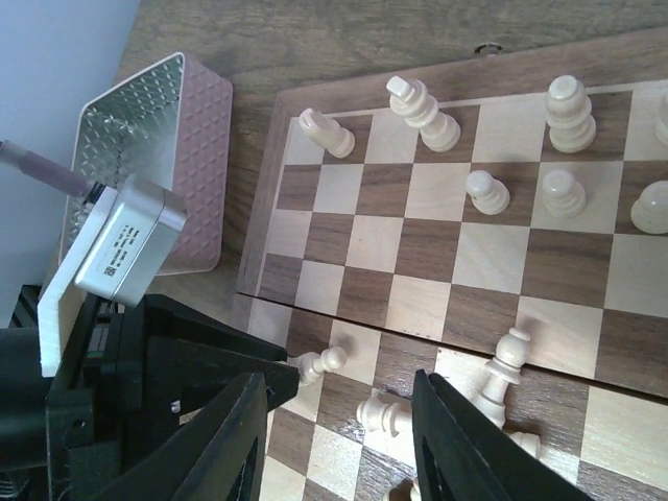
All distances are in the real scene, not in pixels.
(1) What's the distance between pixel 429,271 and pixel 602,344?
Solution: ~77 mm
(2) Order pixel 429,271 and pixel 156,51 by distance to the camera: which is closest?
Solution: That's pixel 429,271.
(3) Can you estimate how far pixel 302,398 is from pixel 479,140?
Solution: Straight line: 167 mm.
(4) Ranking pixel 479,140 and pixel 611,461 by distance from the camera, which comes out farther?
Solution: Farther: pixel 479,140
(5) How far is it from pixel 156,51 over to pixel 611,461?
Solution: I'd say 515 mm.
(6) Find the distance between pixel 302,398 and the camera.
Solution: About 232 mm.
